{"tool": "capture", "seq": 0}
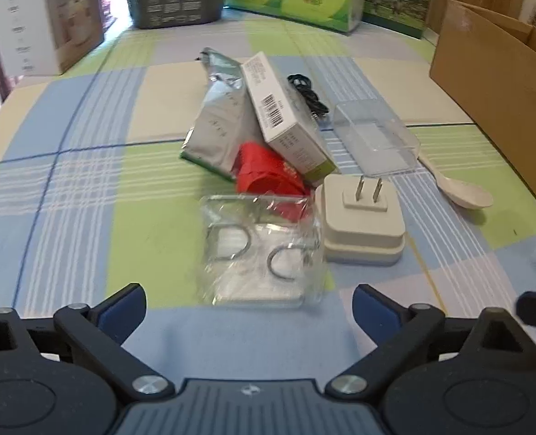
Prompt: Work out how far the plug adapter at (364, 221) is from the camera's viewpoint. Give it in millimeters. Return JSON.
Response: {"result_mm": 216}

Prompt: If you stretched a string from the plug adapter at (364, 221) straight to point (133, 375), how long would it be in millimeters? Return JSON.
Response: {"result_mm": 182}

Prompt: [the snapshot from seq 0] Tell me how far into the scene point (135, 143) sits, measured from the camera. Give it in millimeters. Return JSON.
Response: {"result_mm": 299}

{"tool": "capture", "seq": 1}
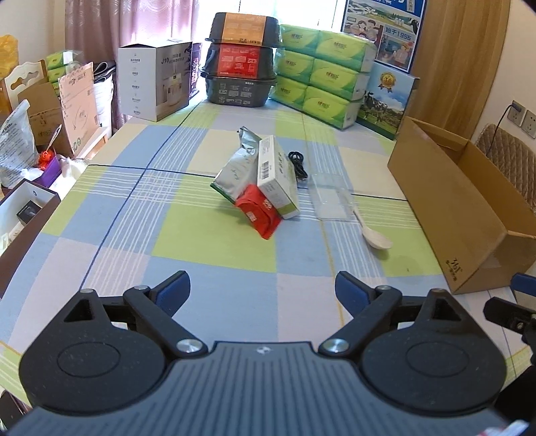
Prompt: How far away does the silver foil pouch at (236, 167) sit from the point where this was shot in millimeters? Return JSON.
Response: {"result_mm": 339}

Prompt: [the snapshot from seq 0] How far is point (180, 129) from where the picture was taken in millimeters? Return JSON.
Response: {"result_mm": 315}

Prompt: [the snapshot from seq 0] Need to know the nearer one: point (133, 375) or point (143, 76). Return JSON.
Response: {"result": "point (133, 375)"}

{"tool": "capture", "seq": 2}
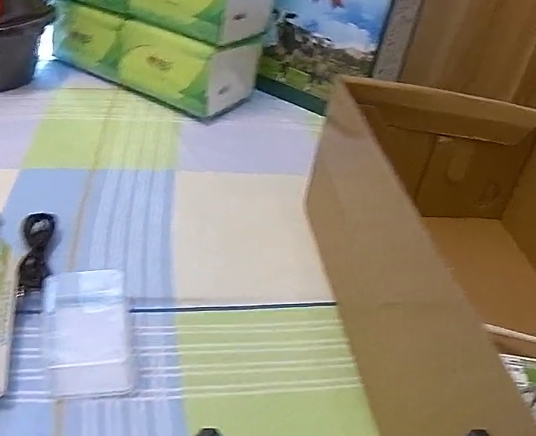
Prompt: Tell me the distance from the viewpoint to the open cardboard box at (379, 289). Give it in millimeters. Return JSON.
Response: {"result_mm": 336}

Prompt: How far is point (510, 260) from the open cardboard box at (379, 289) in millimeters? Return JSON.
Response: {"result_mm": 231}

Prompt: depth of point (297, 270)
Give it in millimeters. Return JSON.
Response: {"result_mm": 446}

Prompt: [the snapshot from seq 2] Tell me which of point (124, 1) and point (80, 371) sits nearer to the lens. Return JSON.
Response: {"result": "point (80, 371)"}

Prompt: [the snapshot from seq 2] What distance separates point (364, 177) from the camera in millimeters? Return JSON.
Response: {"result_mm": 366}

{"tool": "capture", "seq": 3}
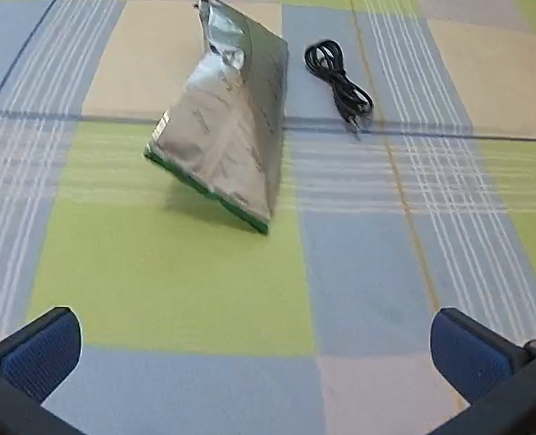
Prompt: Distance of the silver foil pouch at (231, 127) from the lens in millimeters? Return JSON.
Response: {"result_mm": 308}

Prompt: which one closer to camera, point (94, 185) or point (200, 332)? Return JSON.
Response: {"result": "point (200, 332)"}

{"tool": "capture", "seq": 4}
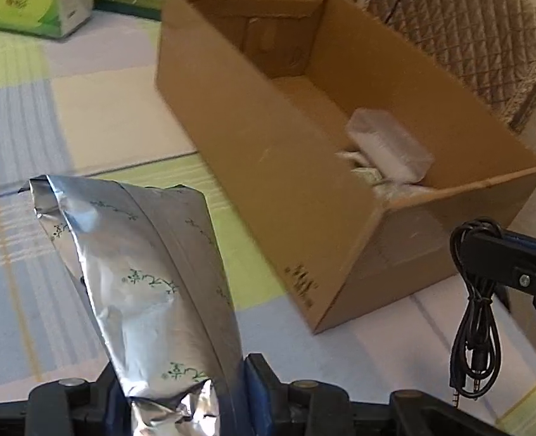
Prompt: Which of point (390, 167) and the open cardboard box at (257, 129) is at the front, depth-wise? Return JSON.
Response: {"result": "open cardboard box at (257, 129)"}

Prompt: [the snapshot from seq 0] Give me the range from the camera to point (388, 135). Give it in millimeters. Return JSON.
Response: {"result_mm": 323}

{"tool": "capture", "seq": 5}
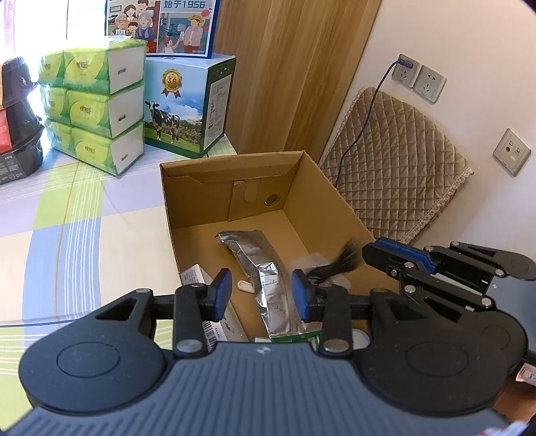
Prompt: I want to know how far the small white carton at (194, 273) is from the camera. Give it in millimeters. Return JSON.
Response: {"result_mm": 266}

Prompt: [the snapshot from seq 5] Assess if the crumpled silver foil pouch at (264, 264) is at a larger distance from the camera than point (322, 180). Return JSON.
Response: {"result": false}

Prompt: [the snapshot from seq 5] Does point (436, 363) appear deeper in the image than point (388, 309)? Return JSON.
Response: {"result": false}

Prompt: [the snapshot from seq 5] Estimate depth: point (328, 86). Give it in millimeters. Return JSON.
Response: {"result_mm": 728}

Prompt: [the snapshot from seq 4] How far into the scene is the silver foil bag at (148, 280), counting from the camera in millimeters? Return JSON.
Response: {"result_mm": 122}

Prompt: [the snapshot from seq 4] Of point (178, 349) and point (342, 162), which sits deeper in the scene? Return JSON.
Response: {"result": "point (342, 162)"}

